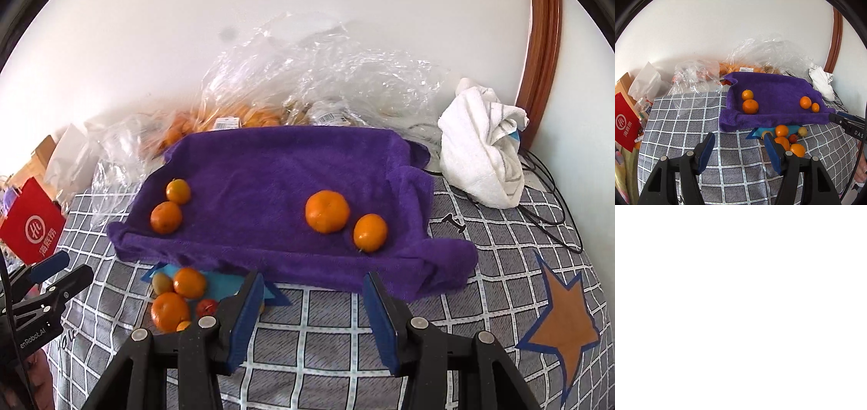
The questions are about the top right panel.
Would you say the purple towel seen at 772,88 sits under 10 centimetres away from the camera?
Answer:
Nope.
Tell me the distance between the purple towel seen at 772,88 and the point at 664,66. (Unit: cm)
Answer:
57.5 centimetres.
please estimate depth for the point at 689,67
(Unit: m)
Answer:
0.294 metres.
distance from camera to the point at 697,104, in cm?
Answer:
26.4 centimetres.
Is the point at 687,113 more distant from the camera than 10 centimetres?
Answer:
Yep.
